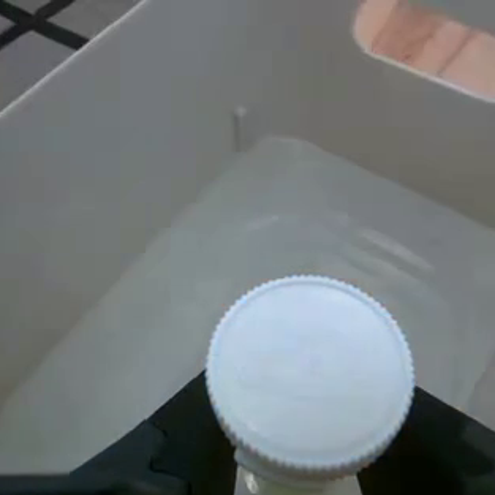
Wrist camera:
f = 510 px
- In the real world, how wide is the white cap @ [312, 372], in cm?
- Approximately 2.9 cm.
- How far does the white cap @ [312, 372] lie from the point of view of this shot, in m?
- Approximately 0.071 m.
